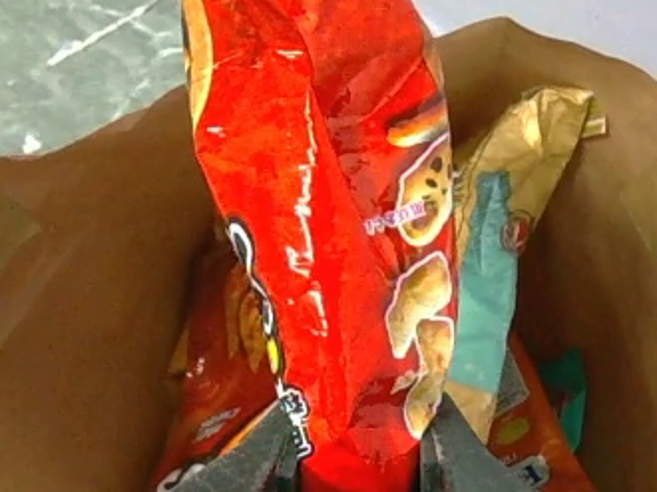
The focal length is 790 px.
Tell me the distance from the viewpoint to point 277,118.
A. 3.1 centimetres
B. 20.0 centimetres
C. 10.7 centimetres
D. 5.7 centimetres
C
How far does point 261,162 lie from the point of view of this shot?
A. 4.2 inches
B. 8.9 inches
A
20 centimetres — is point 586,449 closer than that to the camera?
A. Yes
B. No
B
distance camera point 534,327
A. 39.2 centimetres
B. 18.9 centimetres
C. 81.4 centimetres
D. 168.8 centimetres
A
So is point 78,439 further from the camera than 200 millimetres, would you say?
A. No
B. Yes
B
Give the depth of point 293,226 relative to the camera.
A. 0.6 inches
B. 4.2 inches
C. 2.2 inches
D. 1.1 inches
B
